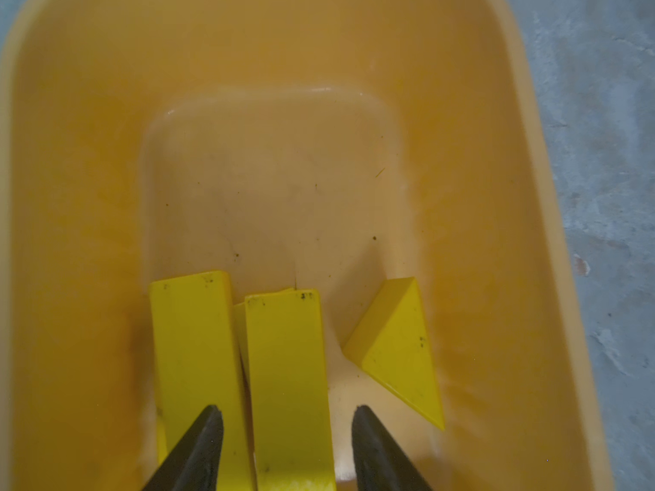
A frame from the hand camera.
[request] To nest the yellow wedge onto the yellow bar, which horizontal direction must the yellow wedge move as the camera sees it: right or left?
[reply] Left
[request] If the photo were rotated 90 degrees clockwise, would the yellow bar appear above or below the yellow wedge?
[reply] Above
